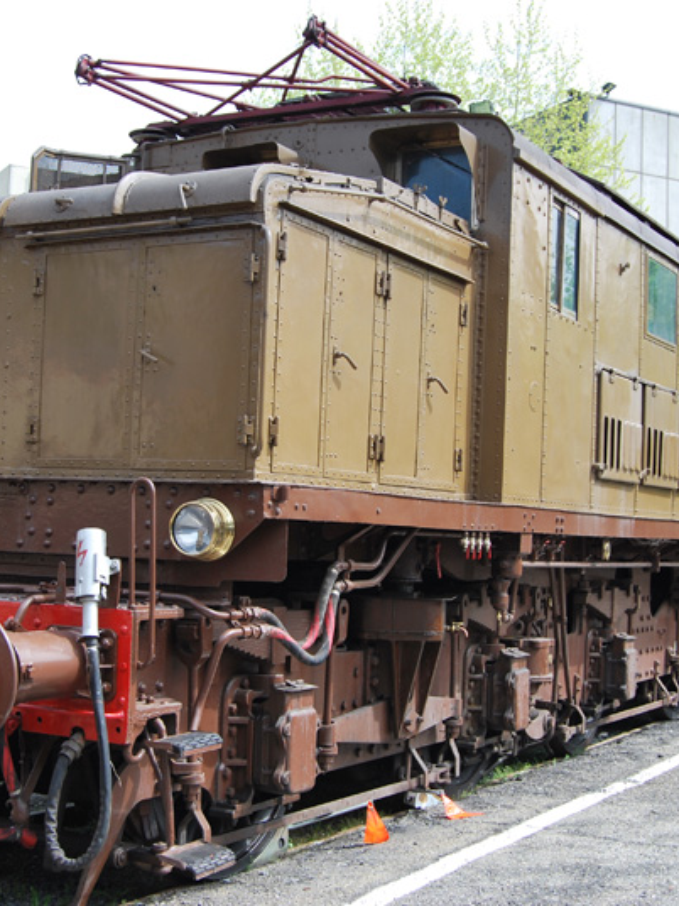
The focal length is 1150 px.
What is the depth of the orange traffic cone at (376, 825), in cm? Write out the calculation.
Edge pixels: (372, 801), (372, 844)
True size ≈ 23.3 cm
Size in pixels = 844 − 801 = 43 px
Distance = focal length × true size / size in pixels = 1150 × 23.3 / 43 = 623.1 cm
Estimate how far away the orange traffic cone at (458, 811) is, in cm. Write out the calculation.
Edge pixels: (440, 793), (481, 815)
True size ≈ 27.5 cm
Size in pixels = √((481 − 440)² + (815 − 793)²) = 47 px
Distance = focal length × true size / size in pixels = 1150 × 27.5 / 47 = 672.9 cm
